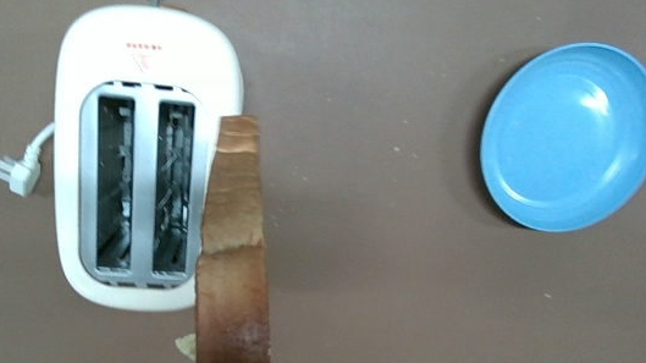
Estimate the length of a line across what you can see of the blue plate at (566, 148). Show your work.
Actual size ≈ 19.8 cm
Opposite edges: (566, 45), (566, 230)
Apparent size = 230 - 45 = 185 px
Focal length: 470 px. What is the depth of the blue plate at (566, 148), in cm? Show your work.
Distance from the camera = focal length * actual size / apparent size = 470 * 19.8 / 185 = 50.3 cm
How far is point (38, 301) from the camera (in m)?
0.521
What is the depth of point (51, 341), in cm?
53.5
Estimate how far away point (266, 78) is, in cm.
47.8
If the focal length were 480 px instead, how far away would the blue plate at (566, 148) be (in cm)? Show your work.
Distance from the camera = focal length * actual size / apparent size = 480 * 19.8 / 185 = 51.4 cm
